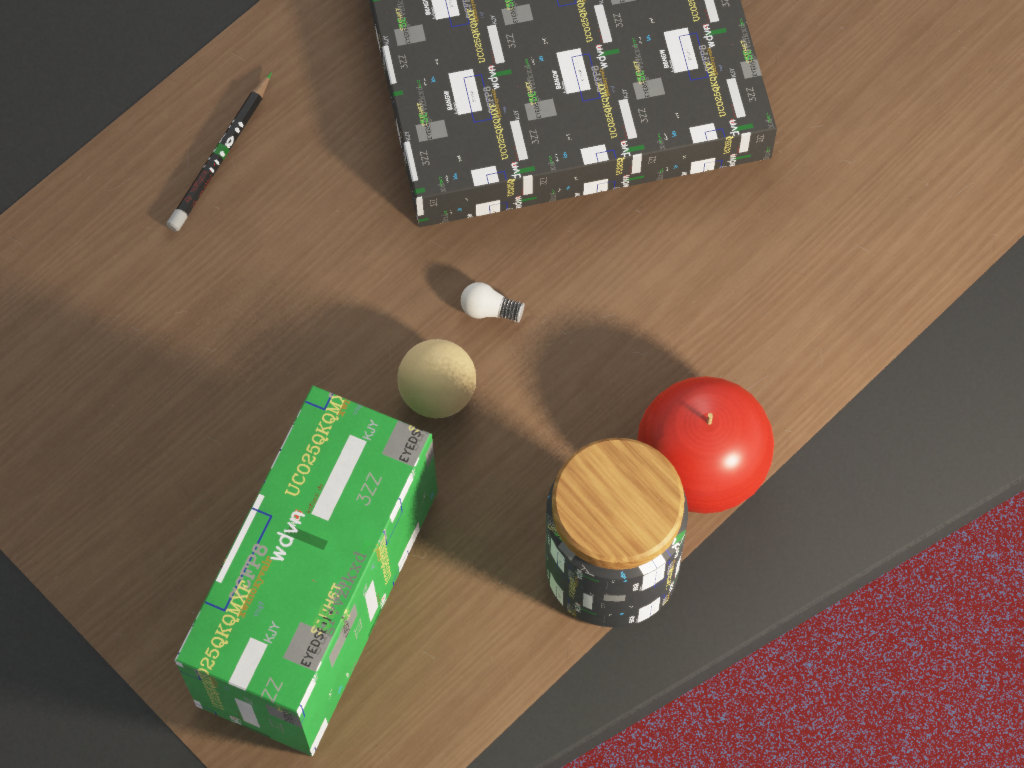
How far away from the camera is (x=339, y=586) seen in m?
1.285

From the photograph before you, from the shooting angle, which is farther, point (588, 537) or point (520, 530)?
point (520, 530)

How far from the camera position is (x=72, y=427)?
1415mm

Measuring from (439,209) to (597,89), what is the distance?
11.1 centimetres

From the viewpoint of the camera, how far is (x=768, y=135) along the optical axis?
1.443m

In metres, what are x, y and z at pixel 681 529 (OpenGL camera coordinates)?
(0.085, -0.073, -1.292)

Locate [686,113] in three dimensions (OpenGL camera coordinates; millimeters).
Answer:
(97, 151, -1441)

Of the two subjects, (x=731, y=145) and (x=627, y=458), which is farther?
(x=731, y=145)

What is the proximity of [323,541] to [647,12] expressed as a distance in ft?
1.239

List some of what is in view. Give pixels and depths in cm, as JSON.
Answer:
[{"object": "bulb", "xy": [489, 303], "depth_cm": 142.1}, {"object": "ball", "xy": [436, 378], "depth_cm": 137.9}]

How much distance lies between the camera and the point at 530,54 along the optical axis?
145.6 cm

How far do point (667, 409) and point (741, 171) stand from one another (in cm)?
18.6

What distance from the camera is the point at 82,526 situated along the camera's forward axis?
139.3 cm

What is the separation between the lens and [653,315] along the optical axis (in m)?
1.436

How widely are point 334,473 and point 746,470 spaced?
0.705 feet

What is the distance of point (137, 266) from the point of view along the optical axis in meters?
1.450

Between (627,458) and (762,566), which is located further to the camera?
(762,566)

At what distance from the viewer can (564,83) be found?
144.9cm
